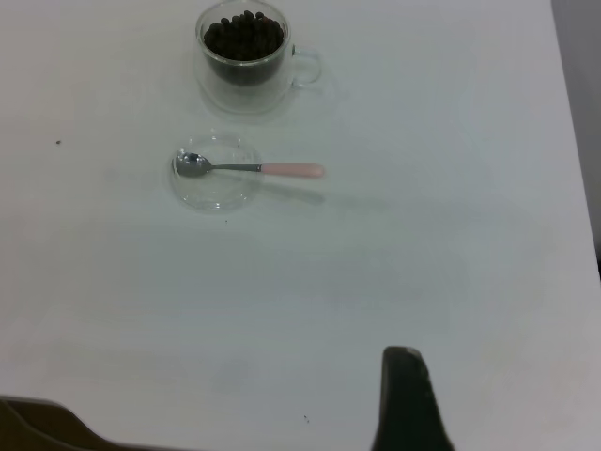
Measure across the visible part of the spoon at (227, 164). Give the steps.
True size ≈ 13.5 cm
Edges: (176, 164), (318, 164)
Size in pixels = 318 - 176 = 142 px
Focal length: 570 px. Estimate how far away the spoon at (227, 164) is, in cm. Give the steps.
Depth = focal length * true size / size in pixels = 570 * 13.5 / 142 = 54.2 cm
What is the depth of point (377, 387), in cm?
45.7
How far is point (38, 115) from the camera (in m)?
0.562
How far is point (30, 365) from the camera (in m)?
0.451
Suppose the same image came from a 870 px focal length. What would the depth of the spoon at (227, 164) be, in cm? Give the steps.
Depth = focal length * true size / size in pixels = 870 * 13.5 / 142 = 82.7 cm
